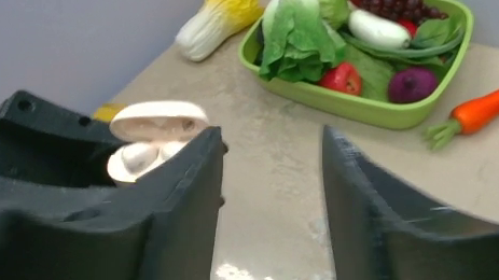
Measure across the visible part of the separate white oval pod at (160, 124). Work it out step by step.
Physical size ≈ 5.5 cm
Endpoints: (108, 159), (192, 103)
Size in pixels = √((192 − 108)² + (159 − 103)²) = 101 px
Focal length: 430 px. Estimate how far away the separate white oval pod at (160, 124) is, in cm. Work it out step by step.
Depth = focal length × physical size / size in pixels = 430 × 5.5 / 101 = 23.4 cm
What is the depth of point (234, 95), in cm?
77.9
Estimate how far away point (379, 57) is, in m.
0.698
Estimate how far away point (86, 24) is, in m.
0.794
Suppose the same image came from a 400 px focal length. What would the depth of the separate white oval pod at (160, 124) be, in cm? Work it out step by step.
Depth = focal length × physical size / size in pixels = 400 × 5.5 / 101 = 21.8 cm
